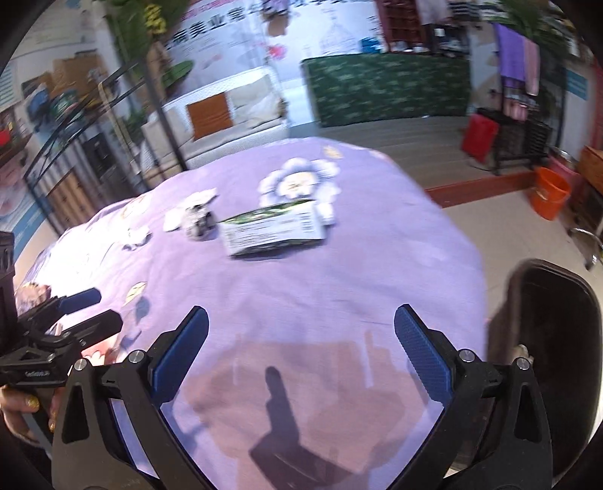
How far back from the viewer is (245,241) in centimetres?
27.2

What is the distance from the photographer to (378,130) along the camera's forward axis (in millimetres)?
1830

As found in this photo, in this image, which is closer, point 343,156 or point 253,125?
point 343,156

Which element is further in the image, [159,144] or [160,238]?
[159,144]

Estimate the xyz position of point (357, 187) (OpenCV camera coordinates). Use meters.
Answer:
(0.080, -0.083, 0.326)

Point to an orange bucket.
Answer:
[548,192]

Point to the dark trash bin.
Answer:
(550, 339)

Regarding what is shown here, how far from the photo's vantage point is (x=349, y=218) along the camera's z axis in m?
0.284

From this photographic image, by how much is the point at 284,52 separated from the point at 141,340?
2709 mm

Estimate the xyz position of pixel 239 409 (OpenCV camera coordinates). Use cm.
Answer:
(-4.7, 12.3, 13.6)

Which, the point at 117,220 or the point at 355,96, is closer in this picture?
the point at 117,220

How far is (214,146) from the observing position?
1.310 metres

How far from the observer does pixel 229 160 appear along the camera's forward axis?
48.1 centimetres

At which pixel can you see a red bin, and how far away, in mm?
(479,138), 1131 mm

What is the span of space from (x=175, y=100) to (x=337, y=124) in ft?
5.078

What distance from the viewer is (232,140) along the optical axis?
51.15 inches

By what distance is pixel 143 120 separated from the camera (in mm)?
1793

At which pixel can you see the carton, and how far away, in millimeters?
(273, 228), 263 millimeters

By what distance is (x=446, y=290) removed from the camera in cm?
17.3

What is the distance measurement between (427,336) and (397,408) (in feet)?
0.286

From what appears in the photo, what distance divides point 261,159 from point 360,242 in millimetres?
301

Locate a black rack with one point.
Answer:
[522, 140]
